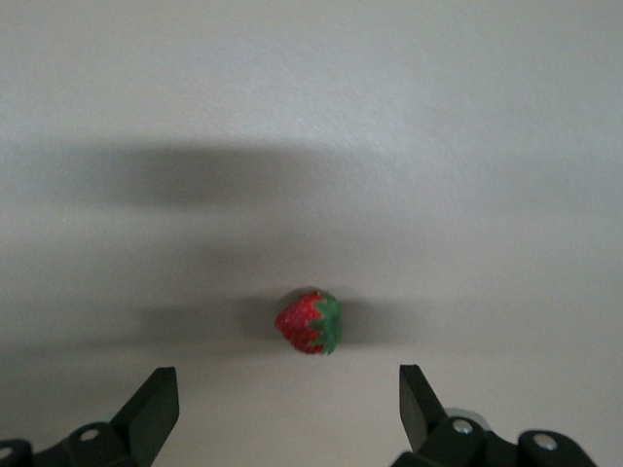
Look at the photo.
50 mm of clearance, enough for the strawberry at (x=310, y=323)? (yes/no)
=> yes
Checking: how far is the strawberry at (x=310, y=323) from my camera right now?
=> It's about 190 mm away.
